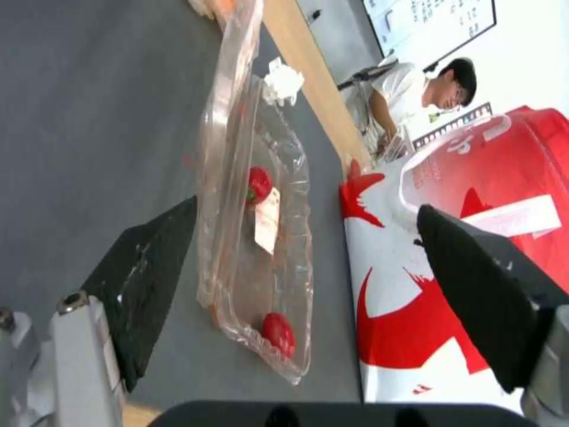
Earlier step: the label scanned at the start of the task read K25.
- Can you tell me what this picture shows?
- A gripper with dark fingers is above a grey surface holding a clear plastic container with a couple of red fruits in it, next to a red and white bag, with a person in a white shirt in the background.
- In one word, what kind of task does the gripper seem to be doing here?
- Packing
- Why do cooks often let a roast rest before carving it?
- Resting helps the meat hold on to its juices when it is cut.
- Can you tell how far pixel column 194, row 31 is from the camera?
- 25.9 cm
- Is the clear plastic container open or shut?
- The clear plastic container is open.
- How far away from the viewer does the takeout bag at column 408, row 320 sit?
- 34.1 cm
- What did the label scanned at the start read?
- It read K25.
